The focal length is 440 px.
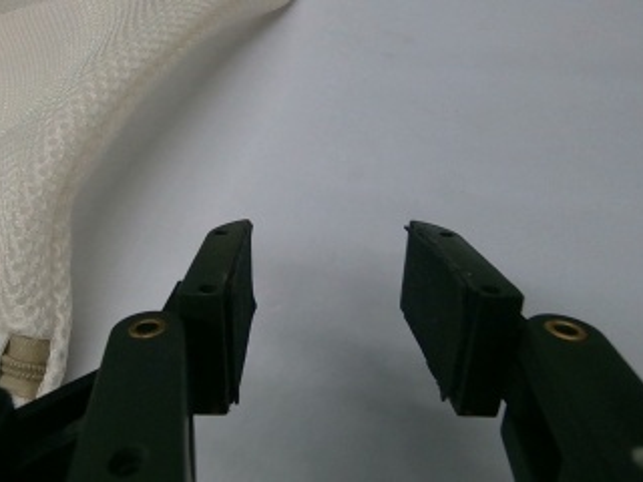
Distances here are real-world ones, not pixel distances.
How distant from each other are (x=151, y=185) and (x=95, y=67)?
51mm

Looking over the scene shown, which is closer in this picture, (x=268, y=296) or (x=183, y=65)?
(x=268, y=296)

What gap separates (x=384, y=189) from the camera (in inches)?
6.44

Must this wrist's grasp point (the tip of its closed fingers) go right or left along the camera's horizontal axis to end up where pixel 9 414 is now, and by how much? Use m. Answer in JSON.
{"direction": "left", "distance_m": 0.041}

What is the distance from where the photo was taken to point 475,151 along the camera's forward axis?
170 millimetres

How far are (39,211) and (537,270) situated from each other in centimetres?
15.8

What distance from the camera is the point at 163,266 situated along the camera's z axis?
0.154 metres

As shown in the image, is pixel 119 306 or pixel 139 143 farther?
pixel 139 143

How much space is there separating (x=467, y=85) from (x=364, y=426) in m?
0.148

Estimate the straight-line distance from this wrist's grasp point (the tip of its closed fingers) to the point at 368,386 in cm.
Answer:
3.8

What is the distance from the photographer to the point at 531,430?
0.228ft

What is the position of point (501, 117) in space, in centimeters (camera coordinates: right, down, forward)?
(7.1, -4.9, 17.8)

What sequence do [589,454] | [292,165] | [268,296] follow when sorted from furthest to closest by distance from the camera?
[292,165]
[268,296]
[589,454]

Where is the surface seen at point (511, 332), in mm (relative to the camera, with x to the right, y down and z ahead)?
(32, 15, 75)

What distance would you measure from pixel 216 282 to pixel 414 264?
0.047 meters

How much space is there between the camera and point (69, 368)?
13.4cm

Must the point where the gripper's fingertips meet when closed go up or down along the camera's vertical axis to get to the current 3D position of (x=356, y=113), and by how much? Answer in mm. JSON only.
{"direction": "up", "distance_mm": 61}

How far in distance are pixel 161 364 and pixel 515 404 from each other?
0.188 feet

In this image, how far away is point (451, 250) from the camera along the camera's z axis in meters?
0.090

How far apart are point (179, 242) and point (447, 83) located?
0.434 feet

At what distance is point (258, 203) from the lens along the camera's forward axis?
0.543 ft

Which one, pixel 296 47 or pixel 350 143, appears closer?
pixel 350 143

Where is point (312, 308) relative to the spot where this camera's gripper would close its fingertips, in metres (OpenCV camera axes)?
(-0.004, 0.015, 0.026)

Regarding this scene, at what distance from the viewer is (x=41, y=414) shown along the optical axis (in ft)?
0.194

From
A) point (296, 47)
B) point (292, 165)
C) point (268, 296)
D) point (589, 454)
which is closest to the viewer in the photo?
point (589, 454)

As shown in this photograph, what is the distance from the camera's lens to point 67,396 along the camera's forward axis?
0.205 ft

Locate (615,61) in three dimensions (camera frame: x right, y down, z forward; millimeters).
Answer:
(123, -75, 191)
